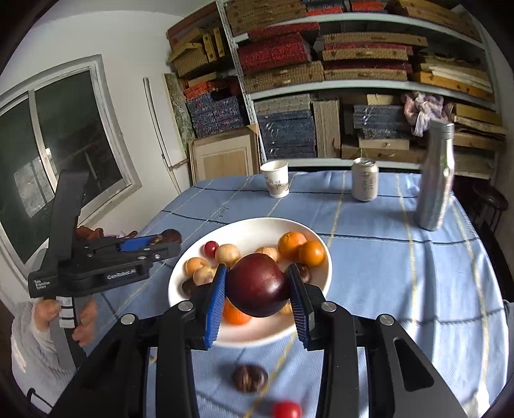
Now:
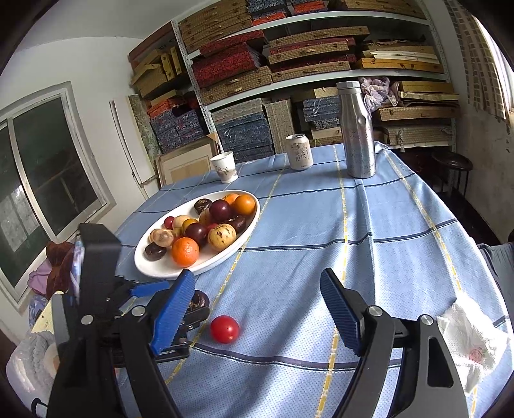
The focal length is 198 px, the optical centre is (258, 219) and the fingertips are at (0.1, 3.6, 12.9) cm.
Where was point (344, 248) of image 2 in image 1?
[412, 329]
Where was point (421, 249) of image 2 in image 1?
[470, 337]
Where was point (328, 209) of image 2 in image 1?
[398, 270]
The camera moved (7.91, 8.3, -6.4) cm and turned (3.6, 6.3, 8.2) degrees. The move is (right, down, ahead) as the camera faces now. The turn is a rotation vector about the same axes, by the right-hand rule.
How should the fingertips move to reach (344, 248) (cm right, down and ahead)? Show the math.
Match in image 1: (412, 329)
Lens distortion: too large to triangulate
Estimated depth ≈ 23.8 cm
Right of the camera ≈ 11.2 cm
Down from the camera ≈ 3.7 cm
Offset = (right, down, depth) − fingertips = (11.2, 3.7, 23.8) − (0.1, 3.6, 12.9) = (11.1, 0.1, 10.9) cm
Would closing now pinch that exact spot? no
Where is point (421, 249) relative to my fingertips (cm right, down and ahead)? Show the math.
Match in image 1: (470, 337)
Lens distortion: too large to triangulate
Estimated depth ≈ 18.4 cm
Right of the camera ≈ 20.6 cm
Down from the camera ≈ 3.9 cm
Offset = (right, down, depth) − fingertips = (20.6, 3.9, 18.4) − (0.1, 3.6, 12.9) = (20.5, 0.3, 5.5) cm
Would closing now pinch that exact spot? no
